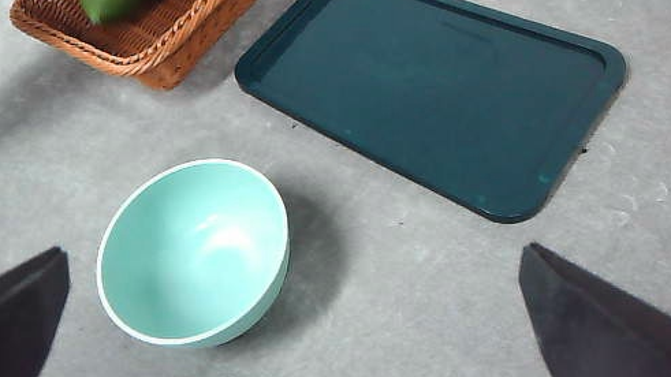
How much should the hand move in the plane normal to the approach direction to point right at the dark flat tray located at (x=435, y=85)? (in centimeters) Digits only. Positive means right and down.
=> 10.6, 7.4
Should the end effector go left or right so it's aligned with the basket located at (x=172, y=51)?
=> left
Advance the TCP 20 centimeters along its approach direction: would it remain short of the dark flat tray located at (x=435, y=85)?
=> yes
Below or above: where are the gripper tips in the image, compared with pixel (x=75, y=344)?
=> above
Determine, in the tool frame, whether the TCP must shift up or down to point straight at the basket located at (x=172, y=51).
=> down
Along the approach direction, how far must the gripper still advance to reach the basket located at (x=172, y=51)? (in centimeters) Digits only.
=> 36.7
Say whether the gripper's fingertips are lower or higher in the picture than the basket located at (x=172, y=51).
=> lower
